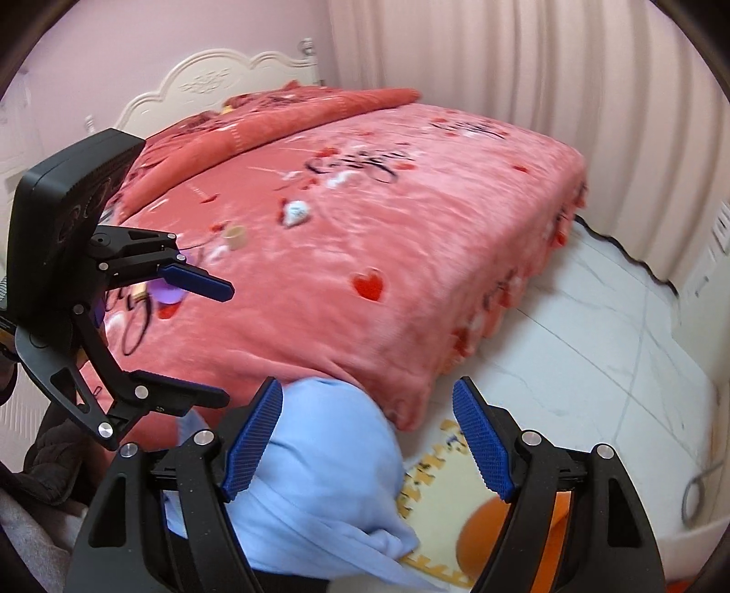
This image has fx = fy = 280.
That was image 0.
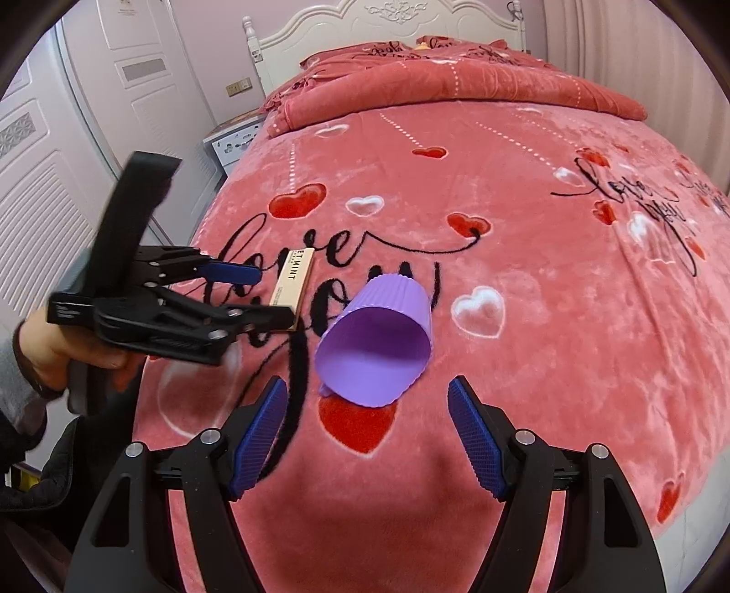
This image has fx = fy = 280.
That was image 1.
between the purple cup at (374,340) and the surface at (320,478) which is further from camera purple cup at (374,340)
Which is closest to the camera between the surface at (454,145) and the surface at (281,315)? surface at (281,315)
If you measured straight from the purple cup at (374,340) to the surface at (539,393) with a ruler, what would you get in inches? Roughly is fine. 5
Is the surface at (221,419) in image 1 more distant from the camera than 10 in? no
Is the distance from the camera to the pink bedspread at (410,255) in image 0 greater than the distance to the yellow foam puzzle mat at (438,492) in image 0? no
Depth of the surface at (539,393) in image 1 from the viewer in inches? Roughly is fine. 6
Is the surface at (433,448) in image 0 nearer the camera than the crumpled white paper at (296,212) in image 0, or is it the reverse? crumpled white paper at (296,212) in image 0
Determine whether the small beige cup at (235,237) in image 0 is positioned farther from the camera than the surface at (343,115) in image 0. no
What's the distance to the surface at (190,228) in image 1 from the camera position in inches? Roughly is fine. 46
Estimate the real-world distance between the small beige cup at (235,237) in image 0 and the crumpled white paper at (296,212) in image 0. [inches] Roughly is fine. 4
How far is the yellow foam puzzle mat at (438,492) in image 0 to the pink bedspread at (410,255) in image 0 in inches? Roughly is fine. 20
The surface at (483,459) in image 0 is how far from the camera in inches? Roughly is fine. 3
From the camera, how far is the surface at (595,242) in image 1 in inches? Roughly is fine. 9
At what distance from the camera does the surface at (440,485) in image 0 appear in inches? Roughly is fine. 21
